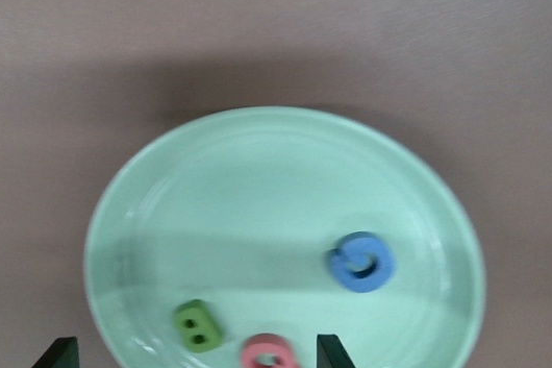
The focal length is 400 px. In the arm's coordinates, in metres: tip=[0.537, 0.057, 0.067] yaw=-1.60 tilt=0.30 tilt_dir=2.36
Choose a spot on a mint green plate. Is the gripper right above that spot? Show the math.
Mint green plate: at (225, 215)
Going straight down, the gripper lands at: (228, 264)
Offset right in the image ≈ -0.001 m
Offset up in the image ≈ 0.029 m
Image right, in the arm's axes = (cos(yaw), sin(yaw)) = (cos(-1.60), sin(-1.60)) = (-0.029, -1.000)
Image up, in the arm's axes = (-sin(yaw), cos(yaw)) = (1.000, -0.029)
Move = offset right · image right + offset up · image up = -0.001 · (-0.029, -1.000) + 0.029 · (1.000, -0.029) = (0.029, 0.000) m
Target = tip + move = (0.537, 0.057) + (0.029, 0.000) = (0.566, 0.057) m
Length of the move = √(0.029² + 0.000²) = 0.029 m
Lined up (within 0.02 m)? 0.029 ≥ 0.02, so no
